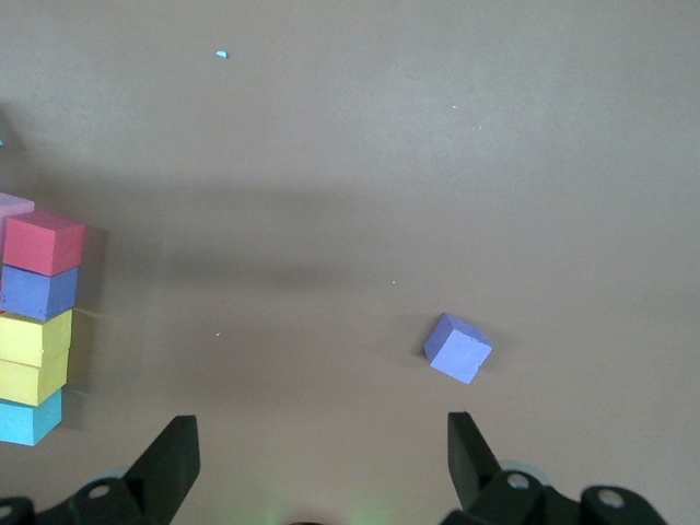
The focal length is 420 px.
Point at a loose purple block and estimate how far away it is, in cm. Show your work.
Location: (457, 349)
Edges: (431, 333), (482, 365)
Span in the image = √((482 − 431)² + (365 − 333)²) = 60 px
True span ≈ 7.7 cm
Depth = focal length × true span ÷ span in the image = 420 × 7.7 ÷ 60 = 53.9 cm
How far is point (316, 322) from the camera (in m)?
0.59
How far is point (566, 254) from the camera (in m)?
0.56
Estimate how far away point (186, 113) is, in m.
0.52
